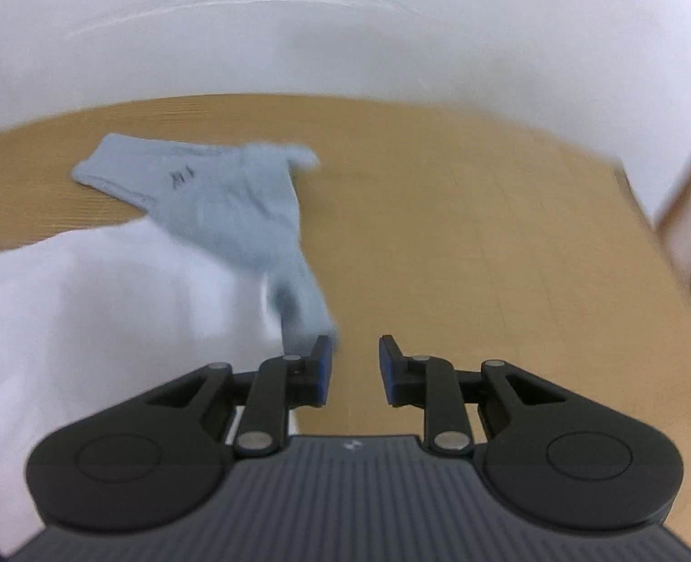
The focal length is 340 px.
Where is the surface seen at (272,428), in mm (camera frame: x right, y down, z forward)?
(-15, 30, 64)

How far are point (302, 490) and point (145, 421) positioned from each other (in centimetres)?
3.8

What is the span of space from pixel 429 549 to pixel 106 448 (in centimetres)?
6.0

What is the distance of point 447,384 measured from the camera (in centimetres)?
8.5

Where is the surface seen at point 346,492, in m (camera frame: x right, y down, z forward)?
(0.000, 0.033, 0.045)

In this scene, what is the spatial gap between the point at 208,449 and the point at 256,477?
1.2cm

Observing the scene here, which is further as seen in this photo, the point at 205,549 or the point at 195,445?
the point at 195,445

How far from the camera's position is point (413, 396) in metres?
0.102

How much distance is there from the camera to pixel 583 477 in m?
0.040

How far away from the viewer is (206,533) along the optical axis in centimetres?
3.5

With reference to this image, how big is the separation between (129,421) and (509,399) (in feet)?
0.286

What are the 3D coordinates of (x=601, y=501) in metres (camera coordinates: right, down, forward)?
(0.041, 0.036, 0.034)

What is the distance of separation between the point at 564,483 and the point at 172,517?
2.48 inches

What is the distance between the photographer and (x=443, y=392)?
3.18 inches

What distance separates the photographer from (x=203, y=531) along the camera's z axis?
35 mm

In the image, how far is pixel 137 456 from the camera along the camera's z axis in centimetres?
4.8

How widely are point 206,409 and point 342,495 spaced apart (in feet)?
0.129

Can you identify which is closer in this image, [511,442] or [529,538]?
[529,538]

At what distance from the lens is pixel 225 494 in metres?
0.043

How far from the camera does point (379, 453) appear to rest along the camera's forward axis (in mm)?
55
